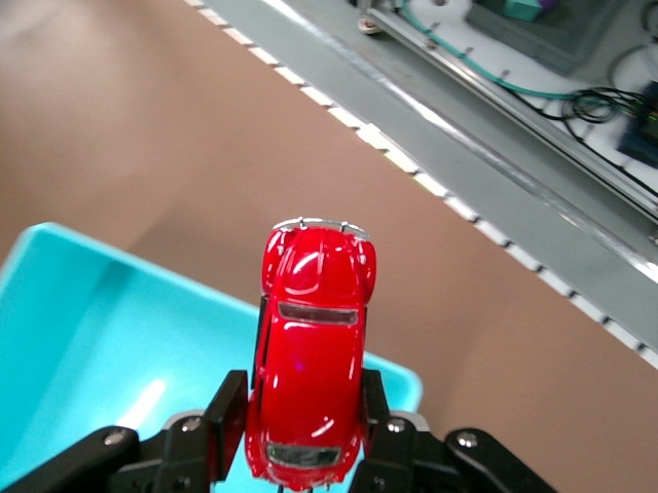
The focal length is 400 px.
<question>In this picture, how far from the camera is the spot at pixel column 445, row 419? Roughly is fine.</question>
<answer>37 cm</answer>
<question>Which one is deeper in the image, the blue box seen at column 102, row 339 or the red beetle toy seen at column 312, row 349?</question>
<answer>the blue box</answer>
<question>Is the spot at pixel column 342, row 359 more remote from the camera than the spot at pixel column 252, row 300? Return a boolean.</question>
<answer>false</answer>
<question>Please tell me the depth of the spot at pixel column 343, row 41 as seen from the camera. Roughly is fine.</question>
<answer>129 cm</answer>
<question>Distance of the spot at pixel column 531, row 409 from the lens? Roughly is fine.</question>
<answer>37 cm</answer>
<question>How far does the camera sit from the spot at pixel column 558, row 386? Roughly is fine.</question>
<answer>37 cm</answer>
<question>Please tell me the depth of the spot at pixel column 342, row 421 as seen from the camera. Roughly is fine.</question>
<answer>13 cm</answer>
